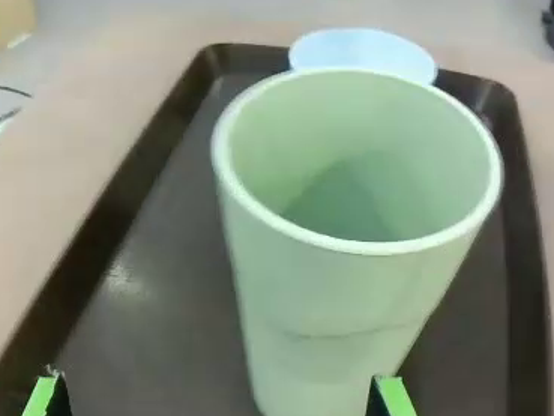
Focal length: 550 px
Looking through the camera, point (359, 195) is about 8.7 in away.
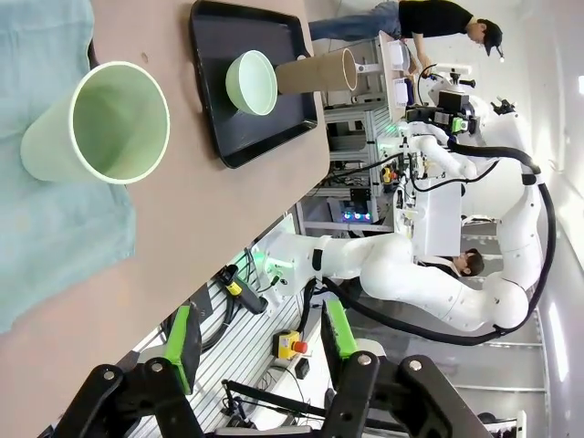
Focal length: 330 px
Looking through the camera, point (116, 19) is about 13.2 in away.
